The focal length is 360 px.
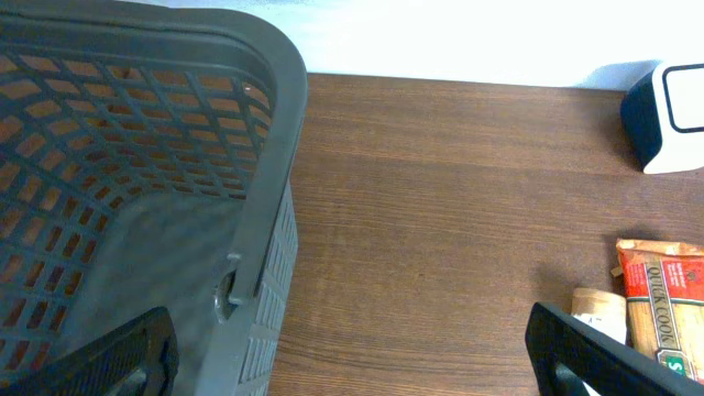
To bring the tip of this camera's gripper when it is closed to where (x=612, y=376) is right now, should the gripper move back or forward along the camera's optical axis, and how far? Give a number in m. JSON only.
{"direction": "back", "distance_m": 0.033}

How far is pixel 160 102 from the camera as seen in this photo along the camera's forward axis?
0.958ft

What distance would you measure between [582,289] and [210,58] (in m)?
0.425

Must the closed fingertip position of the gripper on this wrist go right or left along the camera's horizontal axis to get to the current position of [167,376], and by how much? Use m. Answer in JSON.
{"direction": "left", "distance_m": 0.049}

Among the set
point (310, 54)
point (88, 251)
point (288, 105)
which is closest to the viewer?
point (288, 105)

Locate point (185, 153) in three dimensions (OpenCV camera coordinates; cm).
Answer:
(-17.1, -4.6, 36.2)

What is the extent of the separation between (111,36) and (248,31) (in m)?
0.097

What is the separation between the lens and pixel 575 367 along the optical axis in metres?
0.072

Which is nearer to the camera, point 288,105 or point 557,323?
point 557,323

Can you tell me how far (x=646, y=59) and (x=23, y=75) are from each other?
2.285ft

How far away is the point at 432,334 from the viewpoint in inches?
16.06

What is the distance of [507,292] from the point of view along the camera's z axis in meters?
0.425

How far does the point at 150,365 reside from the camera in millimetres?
87

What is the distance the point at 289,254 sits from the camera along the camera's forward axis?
380 mm

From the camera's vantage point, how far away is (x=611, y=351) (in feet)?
0.219

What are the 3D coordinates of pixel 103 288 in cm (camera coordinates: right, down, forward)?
(-28.2, 10.2, 40.0)

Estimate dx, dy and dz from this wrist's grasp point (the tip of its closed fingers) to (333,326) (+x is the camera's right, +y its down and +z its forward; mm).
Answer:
(-21, 115, 320)

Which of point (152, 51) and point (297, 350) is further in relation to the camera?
point (297, 350)

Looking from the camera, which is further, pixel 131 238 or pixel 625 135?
pixel 625 135

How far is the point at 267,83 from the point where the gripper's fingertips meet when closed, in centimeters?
16.8

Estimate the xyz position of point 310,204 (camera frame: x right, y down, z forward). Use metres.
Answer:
(-0.057, 0.007, 0.479)

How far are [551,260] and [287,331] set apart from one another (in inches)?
13.06

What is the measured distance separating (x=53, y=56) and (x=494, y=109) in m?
0.510

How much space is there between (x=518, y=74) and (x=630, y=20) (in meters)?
0.139

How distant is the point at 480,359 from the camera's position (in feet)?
1.300

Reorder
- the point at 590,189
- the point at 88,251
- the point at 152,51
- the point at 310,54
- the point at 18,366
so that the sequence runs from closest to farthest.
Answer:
the point at 152,51 → the point at 18,366 → the point at 88,251 → the point at 590,189 → the point at 310,54

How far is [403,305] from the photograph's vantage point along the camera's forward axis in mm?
423
